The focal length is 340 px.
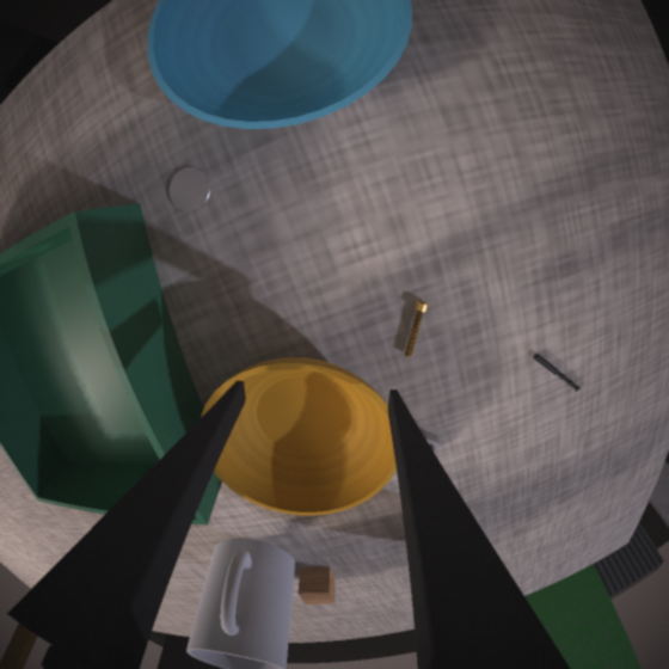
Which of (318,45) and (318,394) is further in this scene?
(318,394)

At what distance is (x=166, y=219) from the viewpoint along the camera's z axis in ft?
0.49

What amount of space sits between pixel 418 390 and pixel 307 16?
0.20 m

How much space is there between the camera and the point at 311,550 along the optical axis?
25.0cm

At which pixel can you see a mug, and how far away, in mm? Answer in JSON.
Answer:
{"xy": [253, 607], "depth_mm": 188}

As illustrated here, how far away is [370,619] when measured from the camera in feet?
1.06

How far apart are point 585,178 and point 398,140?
4.30 inches

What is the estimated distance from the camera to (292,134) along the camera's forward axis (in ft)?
0.45

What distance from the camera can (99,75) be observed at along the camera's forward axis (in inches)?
4.54

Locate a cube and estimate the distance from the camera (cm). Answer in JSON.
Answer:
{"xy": [317, 585], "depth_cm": 24.4}

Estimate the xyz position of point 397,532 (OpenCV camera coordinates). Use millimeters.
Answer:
(51, 160, 239)

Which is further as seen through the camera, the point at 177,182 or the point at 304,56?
the point at 177,182

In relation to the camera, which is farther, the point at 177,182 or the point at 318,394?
the point at 318,394

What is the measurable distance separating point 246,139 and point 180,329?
0.10m

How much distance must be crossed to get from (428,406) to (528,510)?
0.17 metres

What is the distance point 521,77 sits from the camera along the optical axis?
0.12 m

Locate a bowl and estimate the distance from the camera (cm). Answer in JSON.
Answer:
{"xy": [306, 439], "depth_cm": 19.5}

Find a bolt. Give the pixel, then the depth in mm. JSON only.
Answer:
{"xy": [416, 325], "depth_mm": 166}

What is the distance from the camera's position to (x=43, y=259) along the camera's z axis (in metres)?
0.15

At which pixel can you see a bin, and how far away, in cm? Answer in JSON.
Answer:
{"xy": [72, 369], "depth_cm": 18.1}

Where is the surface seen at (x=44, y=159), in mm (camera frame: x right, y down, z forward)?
(-174, -105, 131)

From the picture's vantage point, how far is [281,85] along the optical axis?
0.403 ft
